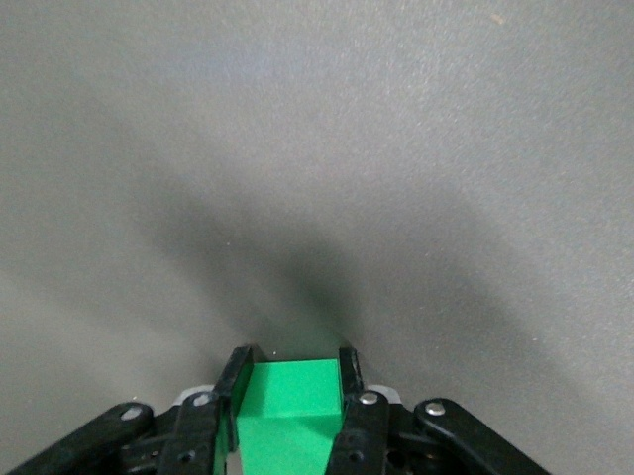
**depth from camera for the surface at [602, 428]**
14.2 cm from the camera.

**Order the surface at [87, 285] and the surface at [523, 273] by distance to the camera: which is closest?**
The surface at [523, 273] is closer to the camera.

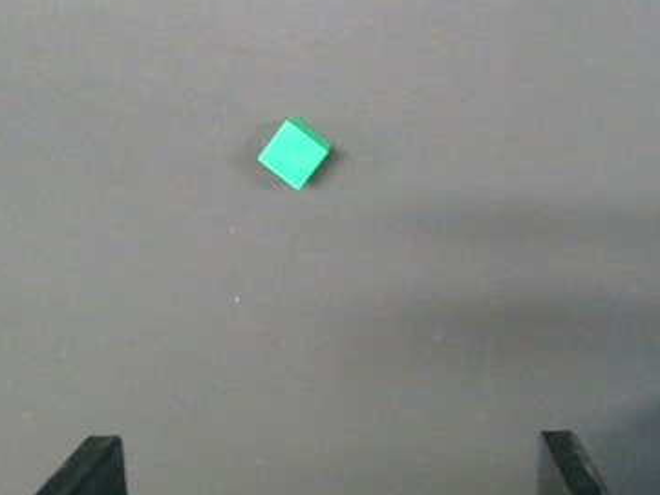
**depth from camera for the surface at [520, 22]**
48.4 cm from the camera.

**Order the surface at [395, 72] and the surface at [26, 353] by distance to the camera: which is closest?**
The surface at [395, 72] is closer to the camera.

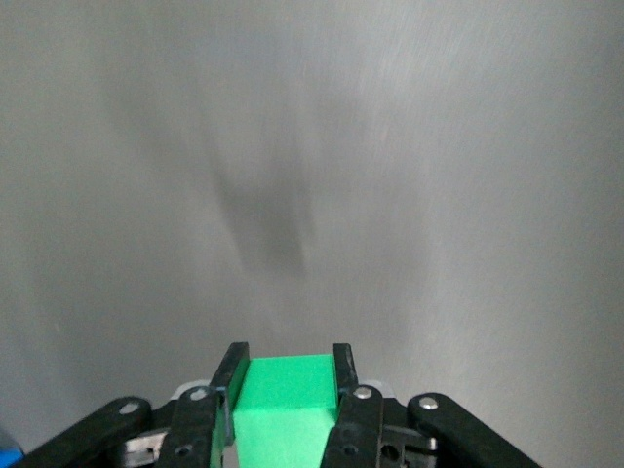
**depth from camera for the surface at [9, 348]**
26.6 cm from the camera.

